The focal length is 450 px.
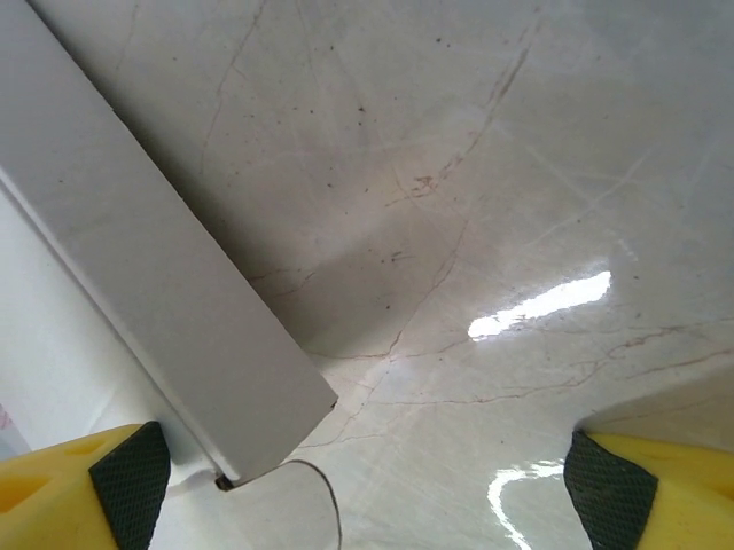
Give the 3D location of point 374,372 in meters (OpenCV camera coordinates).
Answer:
(0.003, 0.023, 0.107)

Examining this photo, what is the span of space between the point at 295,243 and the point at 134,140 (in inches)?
1.66

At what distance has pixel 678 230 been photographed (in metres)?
0.06

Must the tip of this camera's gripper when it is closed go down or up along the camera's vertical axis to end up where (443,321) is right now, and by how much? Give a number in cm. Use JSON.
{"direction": "up", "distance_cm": 2.6}

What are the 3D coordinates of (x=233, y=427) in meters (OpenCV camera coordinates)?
(-0.024, 0.029, 0.085)

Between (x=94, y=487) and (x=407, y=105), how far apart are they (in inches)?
3.02

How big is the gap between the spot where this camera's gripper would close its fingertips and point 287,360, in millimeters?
24

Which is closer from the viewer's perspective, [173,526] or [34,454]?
[34,454]

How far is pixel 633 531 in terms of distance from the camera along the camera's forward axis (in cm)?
7.3

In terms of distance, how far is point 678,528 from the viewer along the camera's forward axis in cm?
6.2

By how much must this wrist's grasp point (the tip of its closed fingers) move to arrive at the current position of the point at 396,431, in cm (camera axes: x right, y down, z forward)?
(0.7, 0.5, 2.3)

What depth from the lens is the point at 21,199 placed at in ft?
0.28

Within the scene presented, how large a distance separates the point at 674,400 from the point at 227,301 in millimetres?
82

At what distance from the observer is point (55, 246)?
0.276 ft

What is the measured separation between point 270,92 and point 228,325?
4.6 centimetres

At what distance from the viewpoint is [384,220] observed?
0.08 metres

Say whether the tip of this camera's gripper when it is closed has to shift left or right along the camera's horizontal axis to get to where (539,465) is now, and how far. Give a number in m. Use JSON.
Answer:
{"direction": "right", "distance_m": 0.036}

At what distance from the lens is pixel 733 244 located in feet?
0.18

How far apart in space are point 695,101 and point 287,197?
0.07 metres

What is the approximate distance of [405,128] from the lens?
70 millimetres

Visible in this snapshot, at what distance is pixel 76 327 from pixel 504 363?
0.09 m

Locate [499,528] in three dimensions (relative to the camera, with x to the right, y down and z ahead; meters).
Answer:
(0.035, 0.065, 0.115)

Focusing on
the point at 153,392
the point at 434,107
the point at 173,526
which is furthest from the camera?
the point at 173,526

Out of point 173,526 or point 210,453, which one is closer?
point 210,453

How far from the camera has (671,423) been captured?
7.3cm

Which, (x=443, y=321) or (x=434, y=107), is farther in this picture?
(x=443, y=321)

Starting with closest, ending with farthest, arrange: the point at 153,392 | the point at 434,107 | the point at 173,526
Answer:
the point at 434,107 → the point at 153,392 → the point at 173,526
